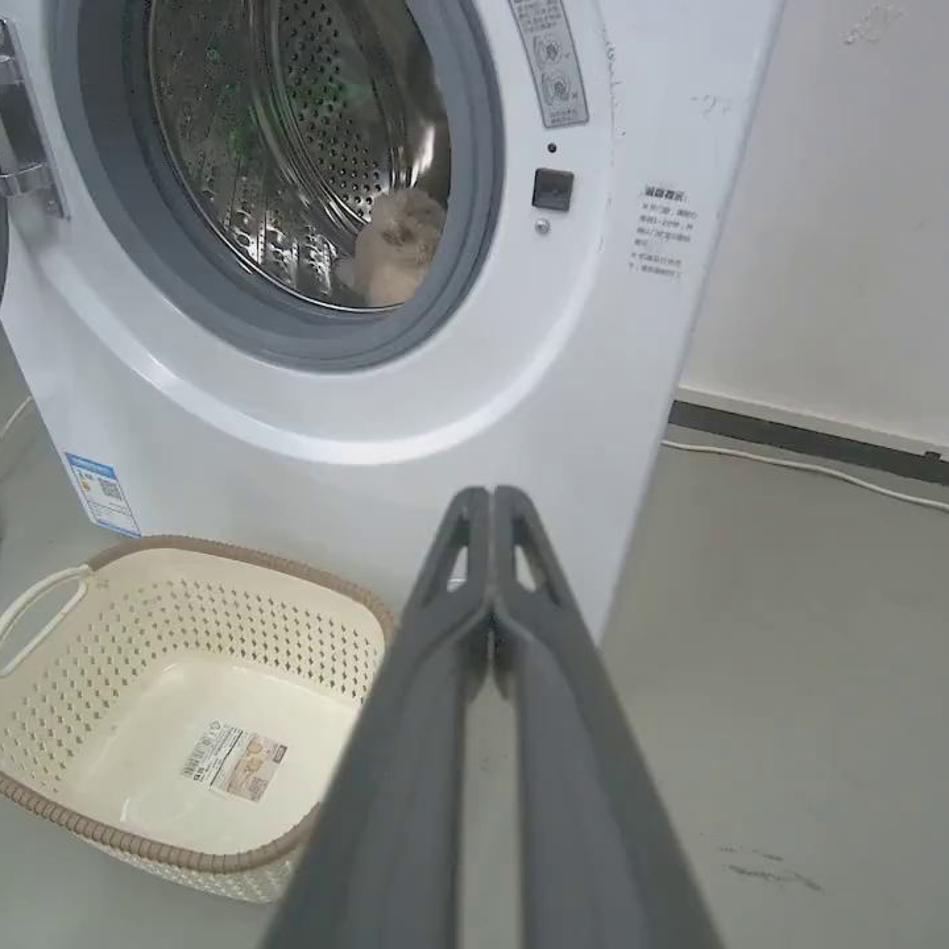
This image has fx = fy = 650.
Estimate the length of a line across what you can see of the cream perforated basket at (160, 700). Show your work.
Actual size ≈ 25.6 cm
Endpoints: (99, 848), (225, 545)
Size in the image = √((225 - 99)² + (848 - 545)²) = 328 px
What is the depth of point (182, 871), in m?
0.413
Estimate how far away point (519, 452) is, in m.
0.476
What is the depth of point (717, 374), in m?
0.963
